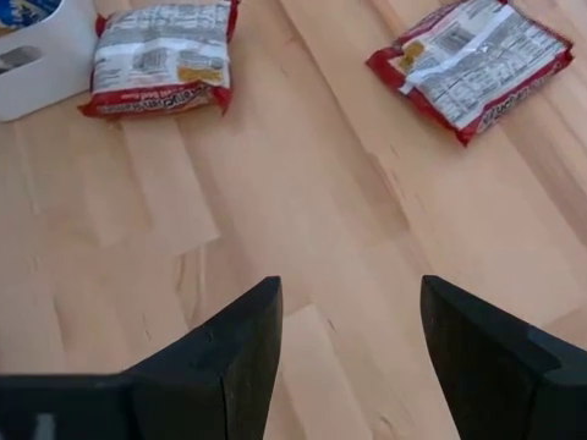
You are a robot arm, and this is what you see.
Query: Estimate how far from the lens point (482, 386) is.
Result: 0.072 m
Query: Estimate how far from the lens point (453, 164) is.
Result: 0.319 m
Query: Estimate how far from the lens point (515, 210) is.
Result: 0.300 m
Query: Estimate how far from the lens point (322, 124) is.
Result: 0.344 m
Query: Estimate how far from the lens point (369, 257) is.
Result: 0.302 m
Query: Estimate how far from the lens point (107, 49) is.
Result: 0.344 m
